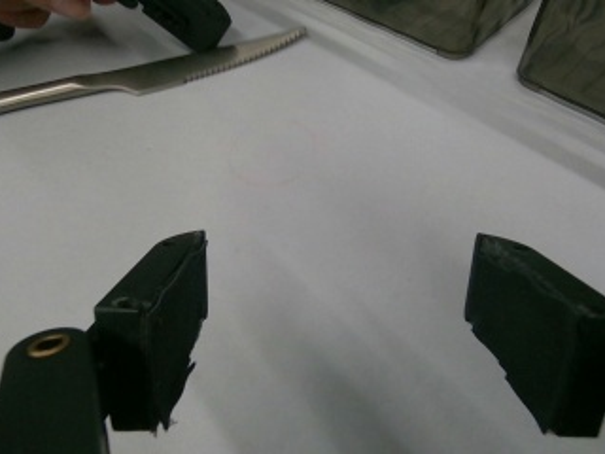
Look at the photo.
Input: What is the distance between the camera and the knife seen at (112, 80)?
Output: Maybe 9 inches.
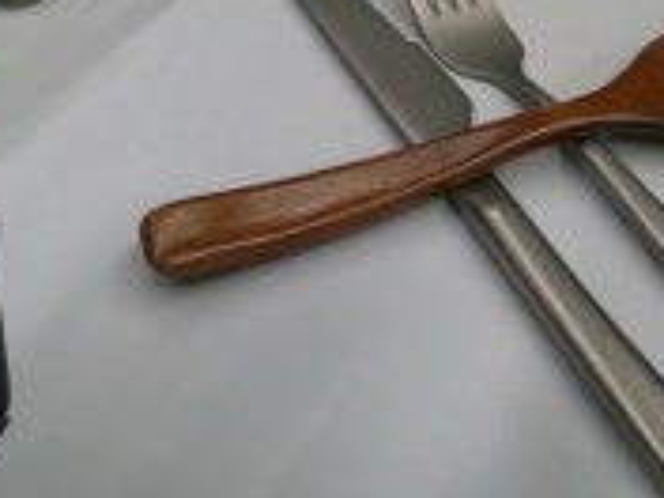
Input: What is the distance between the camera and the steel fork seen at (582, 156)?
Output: Maybe 7 inches.
